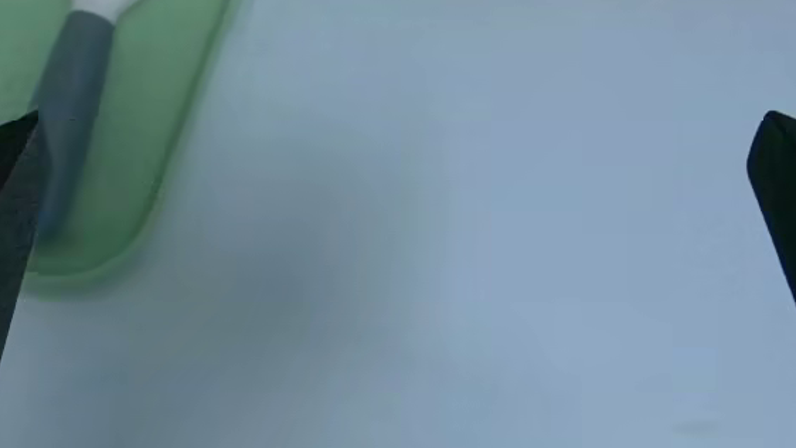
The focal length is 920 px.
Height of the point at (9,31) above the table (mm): 0
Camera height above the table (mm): 315
